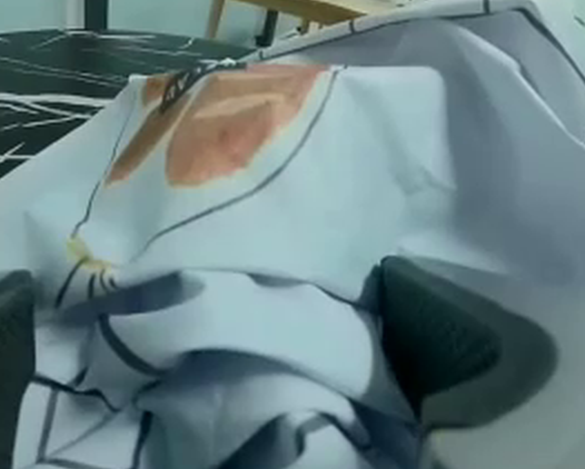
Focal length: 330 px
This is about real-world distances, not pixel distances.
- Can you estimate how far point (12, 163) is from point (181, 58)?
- 26.4 centimetres
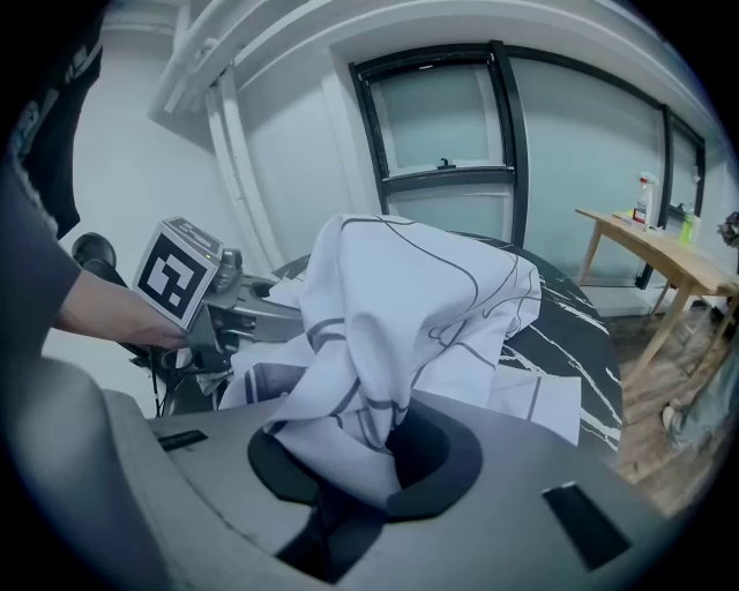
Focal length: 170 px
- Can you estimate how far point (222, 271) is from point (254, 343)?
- 8.8 centimetres
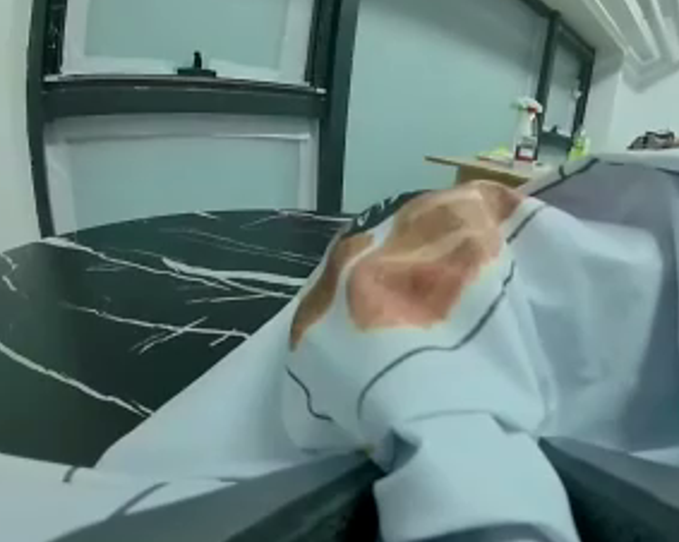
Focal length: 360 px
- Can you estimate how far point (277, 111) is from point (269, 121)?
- 4.5 centimetres
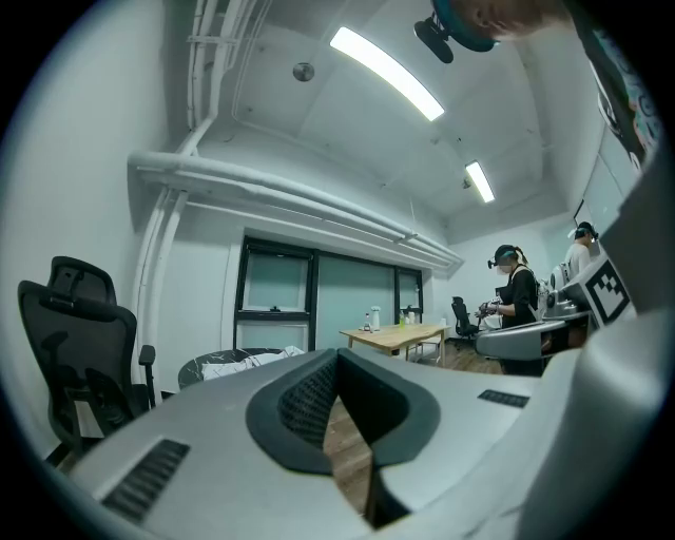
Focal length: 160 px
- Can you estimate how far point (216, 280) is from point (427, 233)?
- 373.9 centimetres
